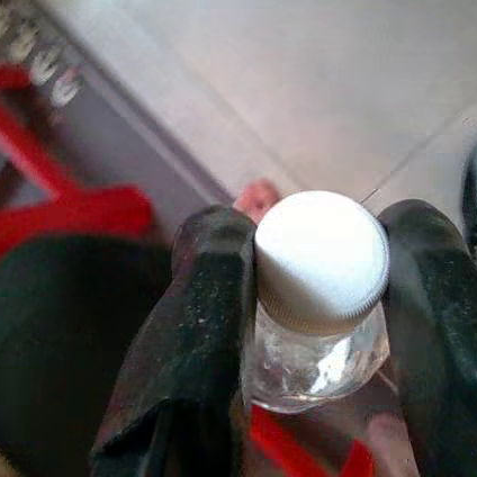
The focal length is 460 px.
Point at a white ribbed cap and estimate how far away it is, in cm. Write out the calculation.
Location: (321, 246)
Endpoints: (322, 191), (322, 333)
Apparent size = 333 − 191 = 142 px
True size ≈ 2.8 cm
Depth = focal length × true size / apparent size = 460 × 2.8 / 142 = 9.1 cm
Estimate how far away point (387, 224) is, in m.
0.089
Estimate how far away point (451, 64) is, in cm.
58.6
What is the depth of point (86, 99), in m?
0.742
